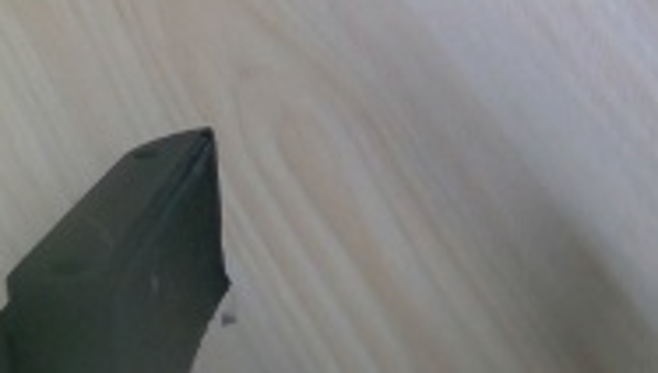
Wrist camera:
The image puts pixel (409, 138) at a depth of 156 mm.
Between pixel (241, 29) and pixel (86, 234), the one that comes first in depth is pixel (86, 234).
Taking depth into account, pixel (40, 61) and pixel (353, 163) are 75 mm apart.
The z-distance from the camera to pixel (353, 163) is 158 mm.
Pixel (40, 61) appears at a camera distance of 175 mm.
